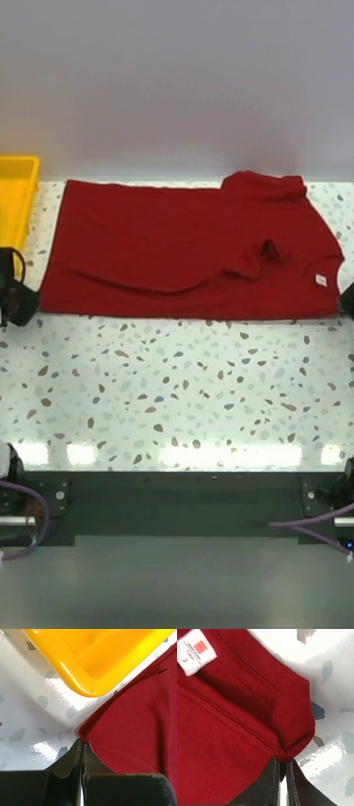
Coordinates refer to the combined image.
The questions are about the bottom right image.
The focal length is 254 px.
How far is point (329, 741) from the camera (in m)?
0.18
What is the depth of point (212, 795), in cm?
20.8
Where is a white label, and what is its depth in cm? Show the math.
Pixel: (192, 651)
Endpoints: (182, 637), (203, 666)
Apparent size = √((203 - 182)² + (666 - 637)²) = 36 px
Actual size ≈ 2.4 cm
Distance from the camera = focal length · actual size / apparent size = 254 · 2.4 / 36 = 16.9 cm
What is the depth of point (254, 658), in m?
0.17
